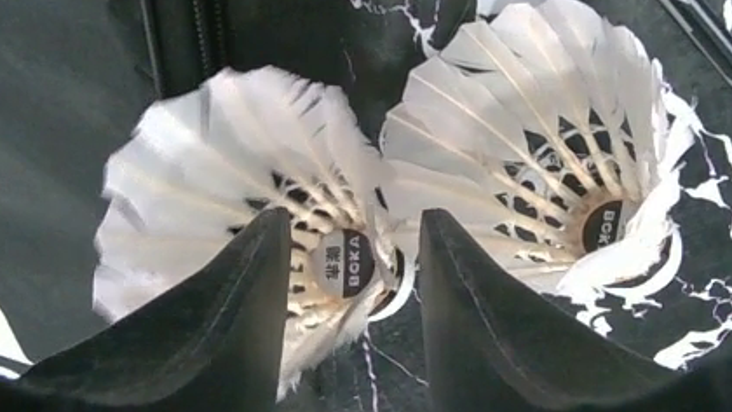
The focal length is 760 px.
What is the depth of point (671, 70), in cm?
18.3
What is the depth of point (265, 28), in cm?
17.2
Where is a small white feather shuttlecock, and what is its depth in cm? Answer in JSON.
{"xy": [537, 142], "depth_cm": 16.5}
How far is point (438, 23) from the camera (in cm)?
17.4
